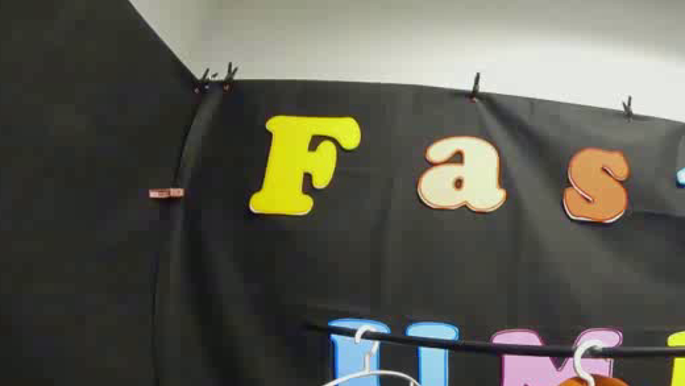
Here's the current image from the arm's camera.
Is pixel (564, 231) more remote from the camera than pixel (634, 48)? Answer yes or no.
No
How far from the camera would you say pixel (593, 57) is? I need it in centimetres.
153.3 cm
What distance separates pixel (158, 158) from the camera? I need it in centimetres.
117.8 cm
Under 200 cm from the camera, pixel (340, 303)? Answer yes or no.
Yes
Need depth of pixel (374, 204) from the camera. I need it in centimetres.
110.6 cm
